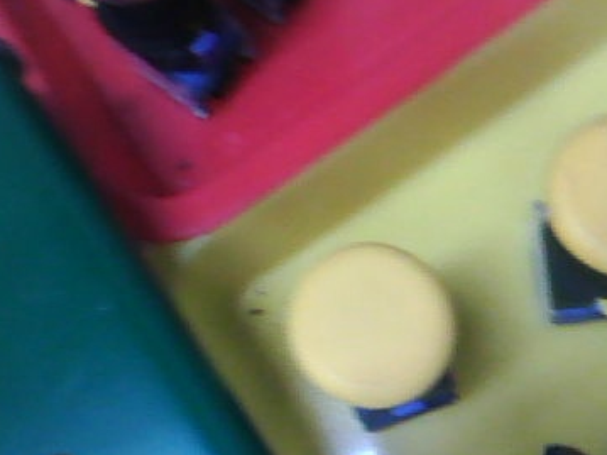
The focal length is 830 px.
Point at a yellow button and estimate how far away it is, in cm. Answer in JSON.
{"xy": [371, 323], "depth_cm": 18.8}
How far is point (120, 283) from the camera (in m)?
0.21
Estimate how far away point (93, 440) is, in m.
0.20
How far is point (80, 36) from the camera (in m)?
0.30
